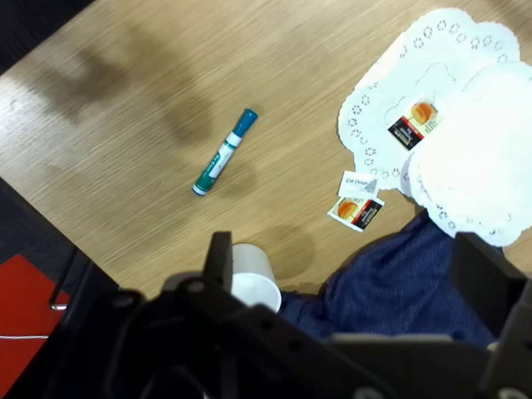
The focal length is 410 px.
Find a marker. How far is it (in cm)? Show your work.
Pixel: (213, 169)
Endpoints: (196, 194), (253, 111)
Size in the image = √((253 − 196)² + (194 − 111)²) = 101 px
Real size ≈ 12.9 cm
Distance from the camera = focal length × real size / size in the image = 410 × 12.9 / 101 = 52.4 cm
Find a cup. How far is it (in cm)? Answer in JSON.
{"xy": [254, 288], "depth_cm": 53.2}
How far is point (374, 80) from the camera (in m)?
0.502
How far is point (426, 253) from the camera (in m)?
0.579
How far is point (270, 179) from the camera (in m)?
0.550
